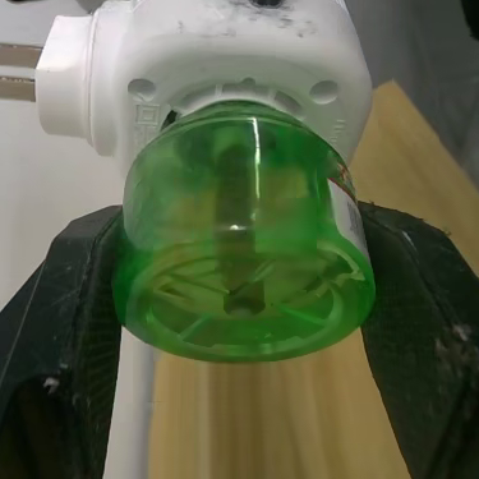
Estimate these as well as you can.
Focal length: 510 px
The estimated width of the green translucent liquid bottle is 3 cm.
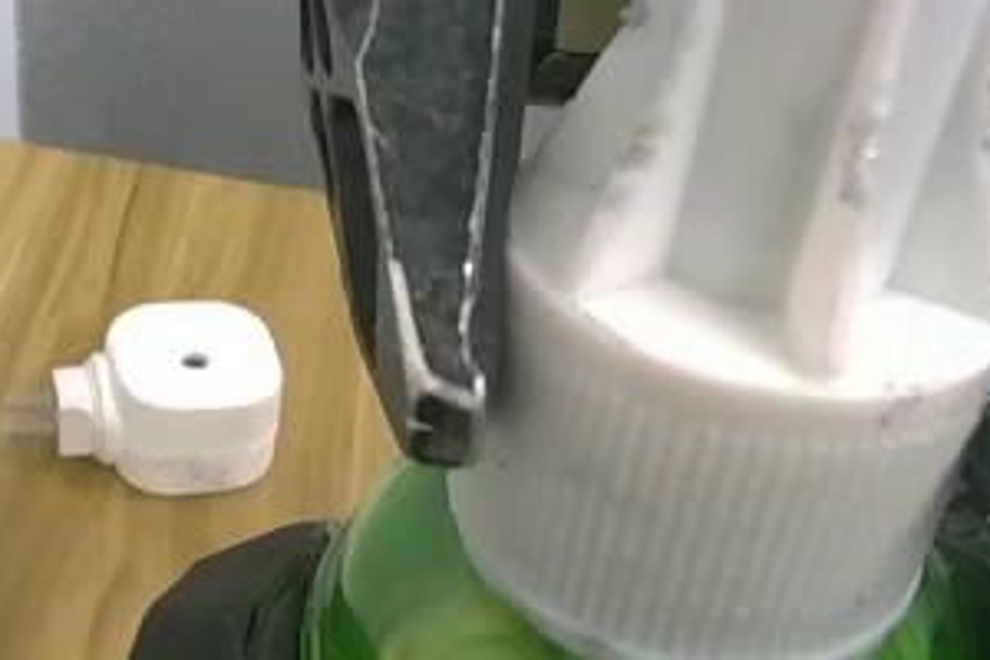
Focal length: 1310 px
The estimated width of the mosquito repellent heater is 7 cm.
